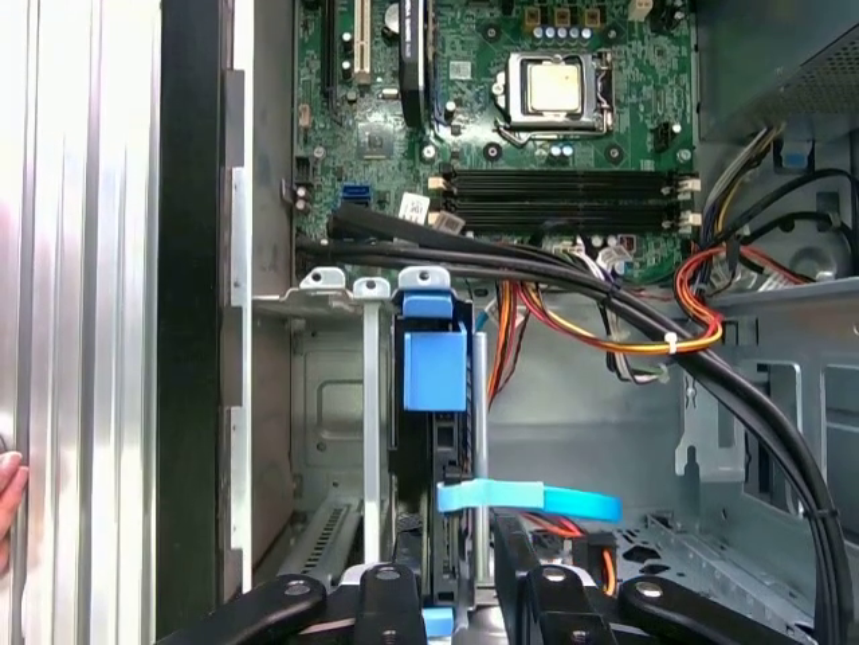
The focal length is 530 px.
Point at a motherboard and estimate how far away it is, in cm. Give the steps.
Position in the image: (529, 120)
Edge pixels: (295, 136), (694, 142)
Size in pixels = √((694 − 295)² + (142 − 136)²) = 399 px
True size ≈ 24.5 cm
Depth = focal length × true size ÷ size in pixels = 530 × 24.5 ÷ 399 = 32.5 cm
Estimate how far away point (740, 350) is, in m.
0.28
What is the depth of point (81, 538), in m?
0.33
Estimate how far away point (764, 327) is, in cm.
26.1
